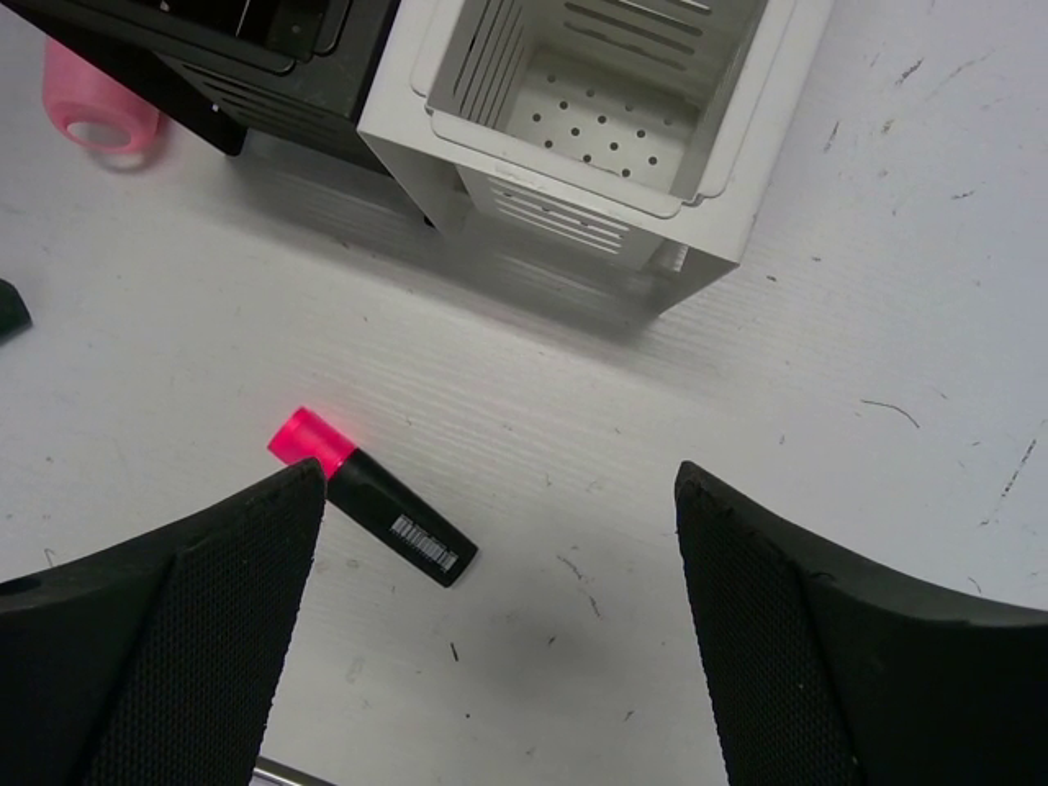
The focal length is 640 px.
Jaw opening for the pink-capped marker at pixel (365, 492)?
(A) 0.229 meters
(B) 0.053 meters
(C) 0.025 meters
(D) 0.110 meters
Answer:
(C)
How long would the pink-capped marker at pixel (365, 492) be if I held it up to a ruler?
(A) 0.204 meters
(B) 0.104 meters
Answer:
(B)
